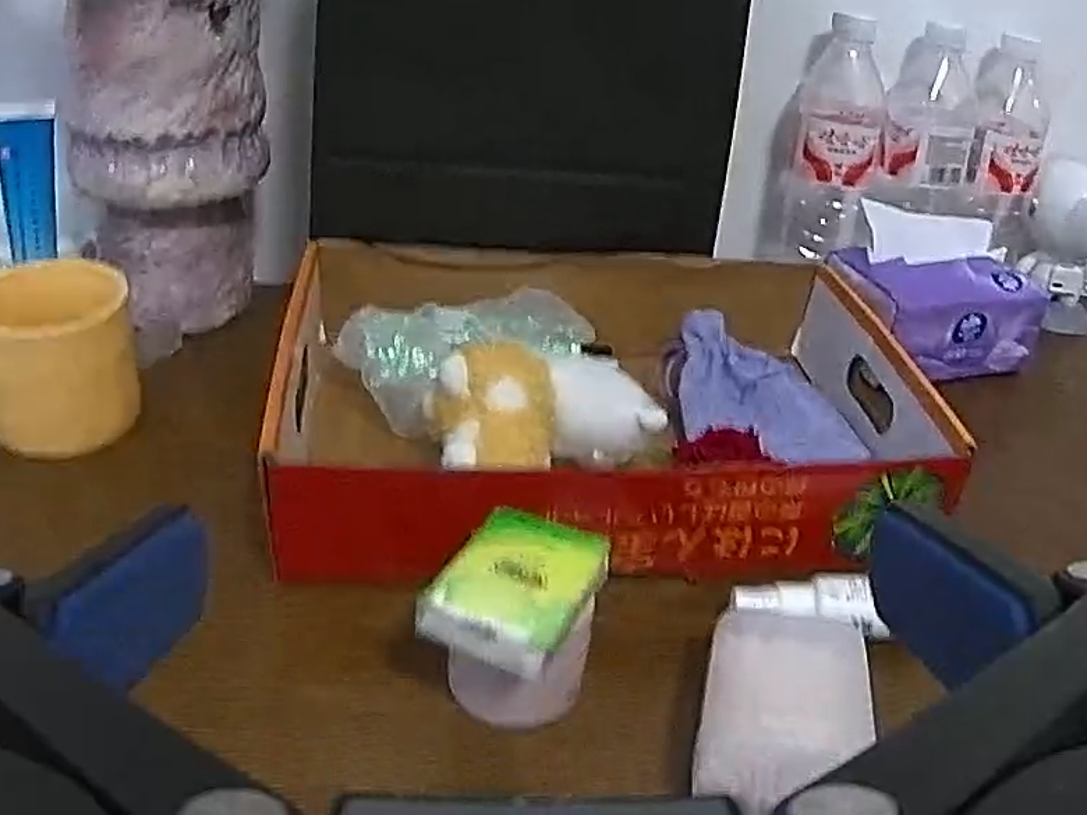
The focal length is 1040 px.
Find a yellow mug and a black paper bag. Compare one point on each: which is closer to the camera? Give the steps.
Yellow mug: at (49, 358), depth ≈ 49.4 cm
Black paper bag: at (535, 48), depth ≈ 60.1 cm
Compare the depths: 49.4 < 60.1
Closer to the camera: yellow mug
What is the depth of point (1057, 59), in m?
0.771
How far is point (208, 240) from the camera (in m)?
0.646
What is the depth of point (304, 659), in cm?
40.7
